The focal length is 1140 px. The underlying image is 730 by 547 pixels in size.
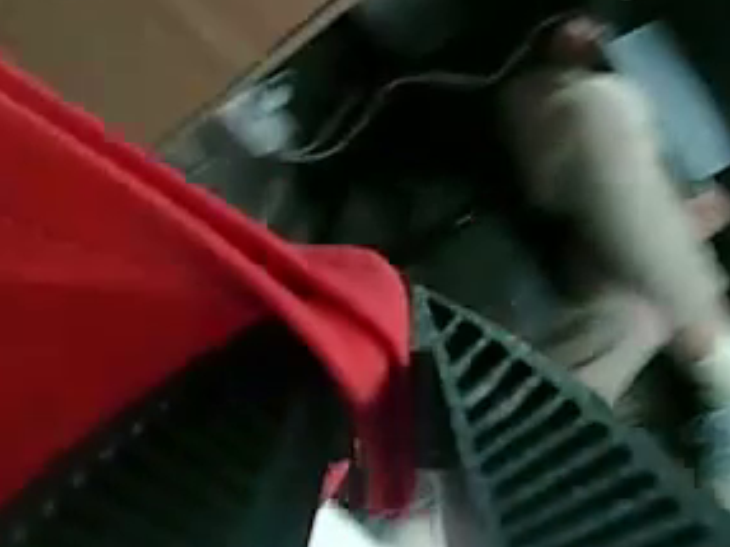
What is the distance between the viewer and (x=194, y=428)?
4.29 inches

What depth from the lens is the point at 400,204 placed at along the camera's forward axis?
2121mm

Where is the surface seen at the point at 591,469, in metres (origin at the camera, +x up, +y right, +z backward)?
(-0.017, 0.020, -0.101)

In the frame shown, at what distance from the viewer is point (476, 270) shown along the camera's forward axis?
6.234 feet

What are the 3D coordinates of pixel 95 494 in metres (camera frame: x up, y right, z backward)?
(-0.018, -0.022, -0.100)

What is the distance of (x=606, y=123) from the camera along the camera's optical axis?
5.492 ft

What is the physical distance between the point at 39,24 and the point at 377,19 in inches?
31.04

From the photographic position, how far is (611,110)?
1.677 m

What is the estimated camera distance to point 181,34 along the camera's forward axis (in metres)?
1.394

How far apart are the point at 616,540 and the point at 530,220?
1774mm

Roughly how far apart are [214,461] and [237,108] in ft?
6.441

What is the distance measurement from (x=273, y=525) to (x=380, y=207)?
6.712ft

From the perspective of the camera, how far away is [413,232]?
6.793 feet

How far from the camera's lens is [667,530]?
9.3 centimetres

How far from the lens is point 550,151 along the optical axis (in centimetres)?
173.1

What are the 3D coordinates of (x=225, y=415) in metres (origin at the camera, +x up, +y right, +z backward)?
(-0.013, -0.013, -0.111)
